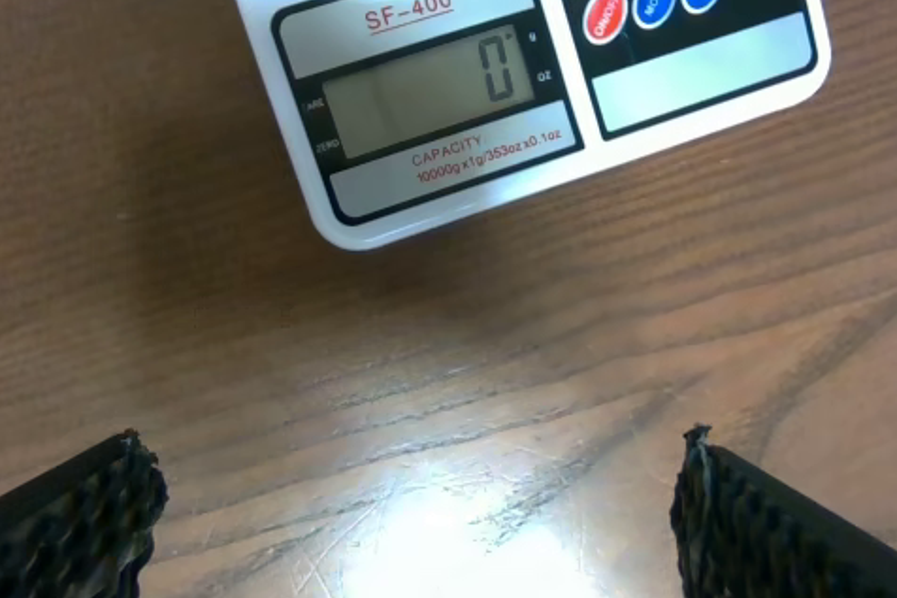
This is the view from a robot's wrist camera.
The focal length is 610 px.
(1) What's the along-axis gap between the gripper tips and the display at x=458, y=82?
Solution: 9.0cm along the approach axis.
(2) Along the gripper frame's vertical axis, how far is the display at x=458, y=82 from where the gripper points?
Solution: Move the gripper 4.5cm up.
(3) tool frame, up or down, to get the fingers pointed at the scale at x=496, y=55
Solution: It's up in the gripper's frame.
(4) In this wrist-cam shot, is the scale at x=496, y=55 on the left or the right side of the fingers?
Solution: I'd say right.
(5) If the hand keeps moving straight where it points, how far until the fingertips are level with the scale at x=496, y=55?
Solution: Approximately 9.3cm.
